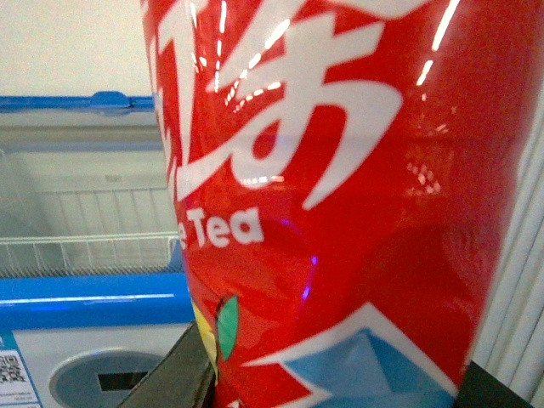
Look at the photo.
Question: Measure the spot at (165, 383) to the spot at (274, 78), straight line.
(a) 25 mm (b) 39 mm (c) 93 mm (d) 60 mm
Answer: d

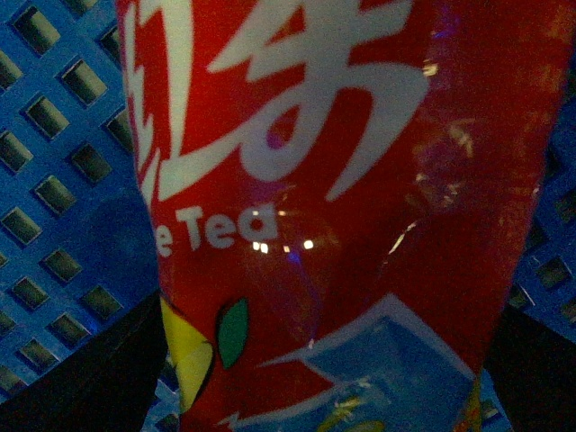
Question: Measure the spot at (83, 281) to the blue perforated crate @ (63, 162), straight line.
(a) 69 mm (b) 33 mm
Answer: b

